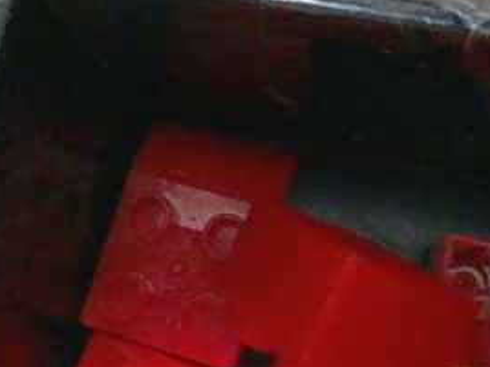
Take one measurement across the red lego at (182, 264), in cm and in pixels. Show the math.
Physical size ≈ 4.3 cm
Endpoints: (156, 346), (224, 138)
Apparent size = √((224 - 156)² + (346 - 138)²) = 219 px
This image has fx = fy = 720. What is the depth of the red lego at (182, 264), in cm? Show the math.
Distance = focal length · physical size / apparent size = 720 · 4.3 / 219 = 14.1 cm
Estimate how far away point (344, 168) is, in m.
0.158
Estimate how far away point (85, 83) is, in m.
0.123
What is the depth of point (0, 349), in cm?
11.1
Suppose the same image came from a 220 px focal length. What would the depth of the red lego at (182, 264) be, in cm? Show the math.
Distance = focal length · physical size / apparent size = 220 · 4.3 / 219 = 4.3 cm
